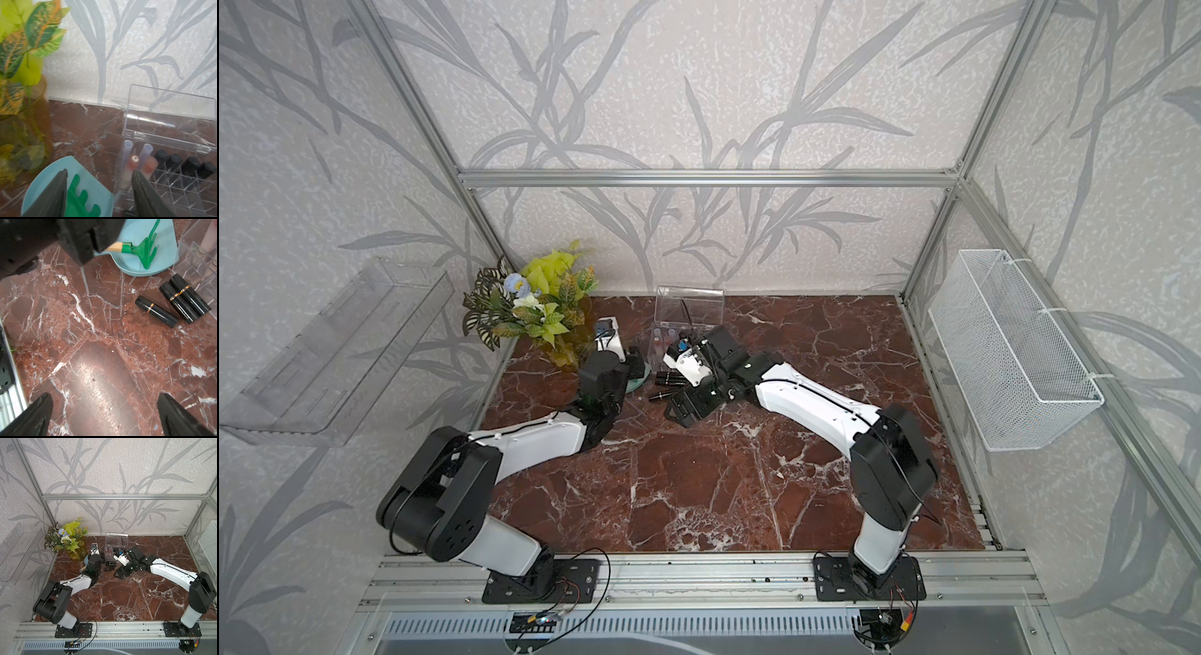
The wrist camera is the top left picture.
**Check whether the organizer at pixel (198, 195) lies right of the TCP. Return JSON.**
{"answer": true}

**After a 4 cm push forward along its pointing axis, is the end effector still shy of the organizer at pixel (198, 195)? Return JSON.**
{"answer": true}

